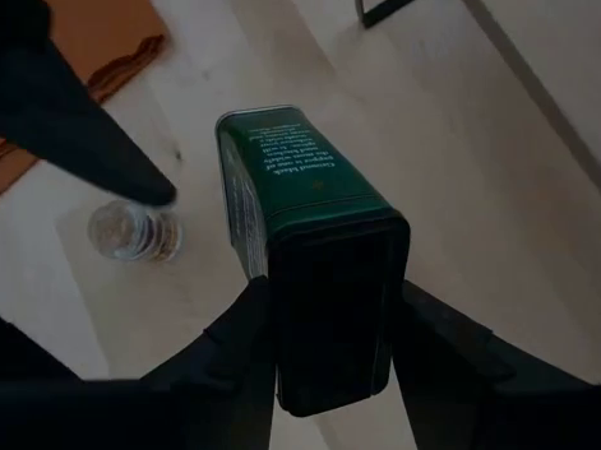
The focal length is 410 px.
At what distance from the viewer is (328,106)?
0.297 meters

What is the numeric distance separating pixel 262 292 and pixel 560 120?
0.105 m

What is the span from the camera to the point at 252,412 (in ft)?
0.212

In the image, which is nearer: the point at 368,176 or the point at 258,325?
the point at 258,325

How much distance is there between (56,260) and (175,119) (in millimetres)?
152

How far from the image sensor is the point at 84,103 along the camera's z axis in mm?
121

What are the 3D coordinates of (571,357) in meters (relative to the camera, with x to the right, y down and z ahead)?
(0.159, 0.078, 0.241)

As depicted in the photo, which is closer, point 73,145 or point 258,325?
point 258,325

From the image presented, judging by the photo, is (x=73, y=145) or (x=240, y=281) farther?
(x=240, y=281)

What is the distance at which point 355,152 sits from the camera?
28.8 centimetres

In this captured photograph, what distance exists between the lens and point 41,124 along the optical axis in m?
0.103

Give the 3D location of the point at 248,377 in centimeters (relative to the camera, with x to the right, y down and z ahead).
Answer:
(-0.8, 2.3, 6.2)

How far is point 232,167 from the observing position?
5.12 inches

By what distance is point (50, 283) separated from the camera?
335 mm

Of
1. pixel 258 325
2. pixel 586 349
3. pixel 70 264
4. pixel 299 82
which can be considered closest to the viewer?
pixel 258 325

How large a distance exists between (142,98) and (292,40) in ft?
0.430

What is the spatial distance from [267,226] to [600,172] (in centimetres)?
10.2

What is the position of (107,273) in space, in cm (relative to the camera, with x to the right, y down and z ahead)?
(-15.2, 3.8, 32.3)

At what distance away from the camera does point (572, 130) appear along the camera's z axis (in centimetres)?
12.3

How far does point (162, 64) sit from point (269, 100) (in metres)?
0.101

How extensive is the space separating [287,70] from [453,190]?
0.148 m

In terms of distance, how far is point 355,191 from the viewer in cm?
9.6

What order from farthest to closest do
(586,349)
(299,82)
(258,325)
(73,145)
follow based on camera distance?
1. (299,82)
2. (586,349)
3. (73,145)
4. (258,325)
